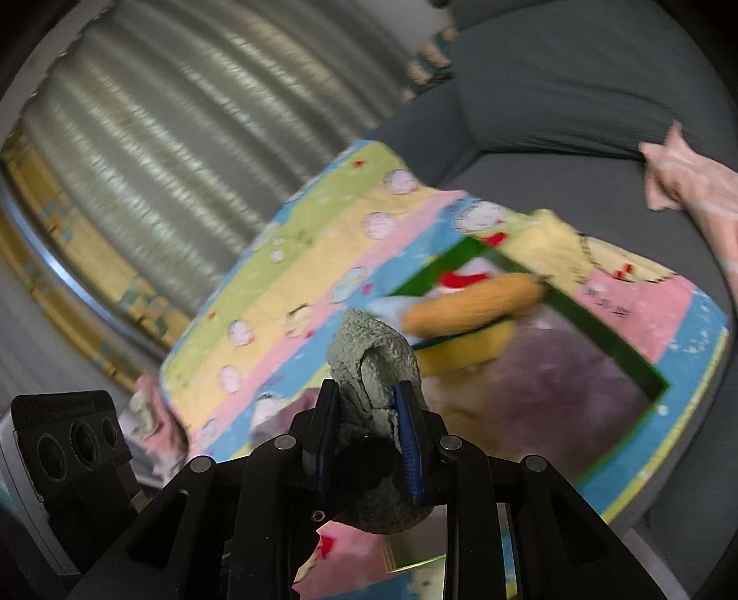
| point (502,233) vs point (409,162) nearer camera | Point (502,233). |
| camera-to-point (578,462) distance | 4.9 inches. |
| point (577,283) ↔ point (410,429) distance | 11.1 inches. |
